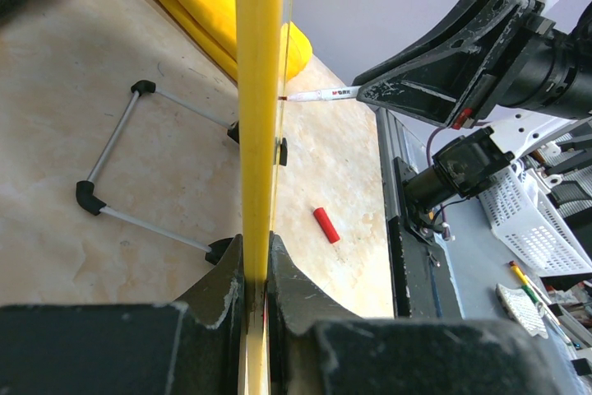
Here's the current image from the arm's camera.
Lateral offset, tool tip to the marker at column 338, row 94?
6.9 centimeters right
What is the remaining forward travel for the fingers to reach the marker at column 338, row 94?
17.8 centimeters
